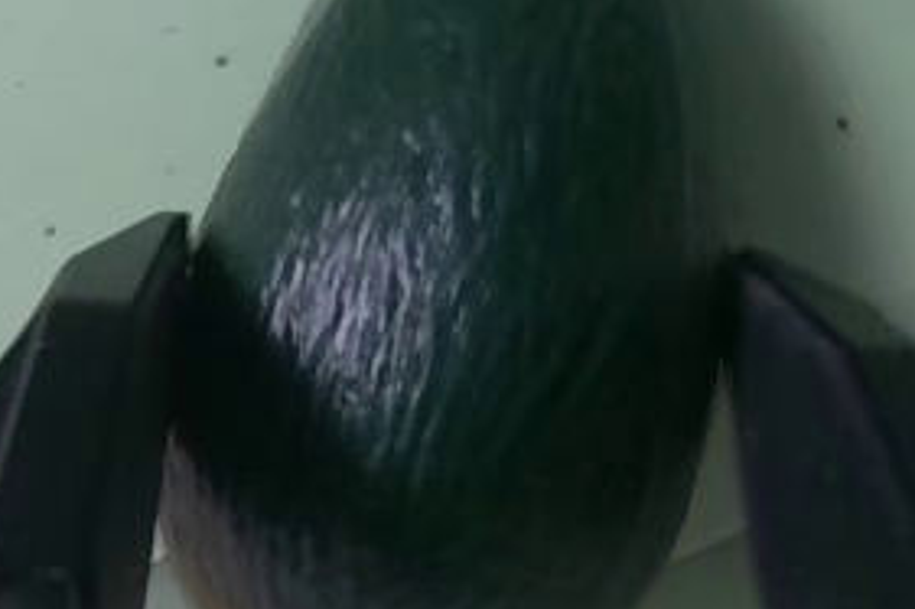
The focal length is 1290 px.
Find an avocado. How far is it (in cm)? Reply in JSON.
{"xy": [447, 346], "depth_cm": 10.1}
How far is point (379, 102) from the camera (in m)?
0.107
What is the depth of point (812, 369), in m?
0.105
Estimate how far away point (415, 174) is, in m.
0.104
